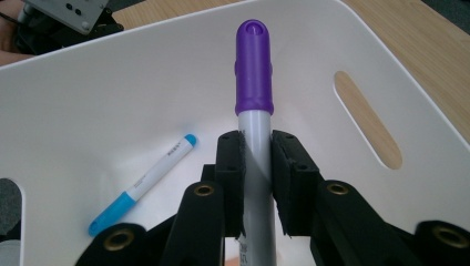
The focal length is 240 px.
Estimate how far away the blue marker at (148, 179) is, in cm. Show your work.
Real span ≈ 13.7 cm
Edge pixels: (90, 235), (194, 136)
Span in pixels = sqrt((194 - 90)^2 + (235 - 136)^2) = 144 px
Distance = focal length * real span / span in pixels = 240 * 13.7 / 144 = 22.8 cm
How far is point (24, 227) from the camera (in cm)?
16.7
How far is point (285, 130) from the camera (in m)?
0.27
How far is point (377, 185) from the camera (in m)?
0.18
